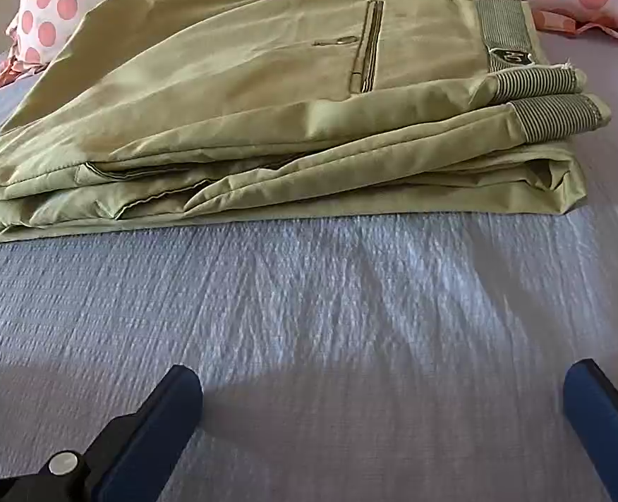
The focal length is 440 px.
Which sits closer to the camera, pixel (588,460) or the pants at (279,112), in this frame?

Pixel (588,460).

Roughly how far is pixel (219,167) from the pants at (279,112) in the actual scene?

Somewhere around 0.028 meters.

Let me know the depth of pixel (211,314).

Roughly 0.133 meters from the viewpoint.

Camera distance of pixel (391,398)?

0.106 meters from the camera.

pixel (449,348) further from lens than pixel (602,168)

no

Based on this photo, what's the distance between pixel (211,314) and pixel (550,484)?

About 0.108 meters.

